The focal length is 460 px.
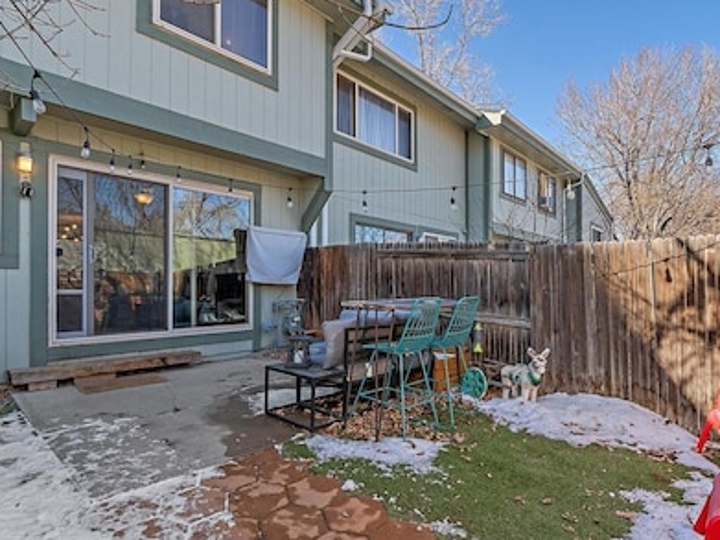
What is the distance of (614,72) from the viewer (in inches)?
531

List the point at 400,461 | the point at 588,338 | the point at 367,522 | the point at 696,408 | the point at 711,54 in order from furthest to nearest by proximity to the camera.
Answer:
the point at 711,54 → the point at 588,338 → the point at 696,408 → the point at 400,461 → the point at 367,522

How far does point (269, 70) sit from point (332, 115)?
1449 mm

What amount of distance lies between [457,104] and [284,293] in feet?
19.3

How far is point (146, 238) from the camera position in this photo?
6601 millimetres

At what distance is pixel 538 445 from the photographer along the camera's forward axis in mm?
3675

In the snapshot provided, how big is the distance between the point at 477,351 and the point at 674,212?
454 inches

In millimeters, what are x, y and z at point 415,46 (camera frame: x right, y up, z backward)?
(1911, 7383, -15538)

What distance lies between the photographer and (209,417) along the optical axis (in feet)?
14.2

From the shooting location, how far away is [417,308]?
3.93 m

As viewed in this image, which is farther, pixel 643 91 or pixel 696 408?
pixel 643 91

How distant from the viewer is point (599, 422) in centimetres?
412

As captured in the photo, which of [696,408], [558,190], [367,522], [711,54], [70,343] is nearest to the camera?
[367,522]

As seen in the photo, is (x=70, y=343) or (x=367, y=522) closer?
(x=367, y=522)

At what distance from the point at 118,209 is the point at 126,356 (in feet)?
6.41

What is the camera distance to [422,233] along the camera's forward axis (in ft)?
36.1

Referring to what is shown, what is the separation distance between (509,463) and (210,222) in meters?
5.70

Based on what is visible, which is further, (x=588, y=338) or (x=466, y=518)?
(x=588, y=338)

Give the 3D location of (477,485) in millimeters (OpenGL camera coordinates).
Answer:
(791, -1428, -2958)

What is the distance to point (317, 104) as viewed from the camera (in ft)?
26.3

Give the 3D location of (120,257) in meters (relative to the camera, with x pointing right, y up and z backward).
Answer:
(-3.16, 0.16, -6.36)

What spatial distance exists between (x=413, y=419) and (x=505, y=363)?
1.72 metres

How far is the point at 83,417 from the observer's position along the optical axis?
14.1 feet
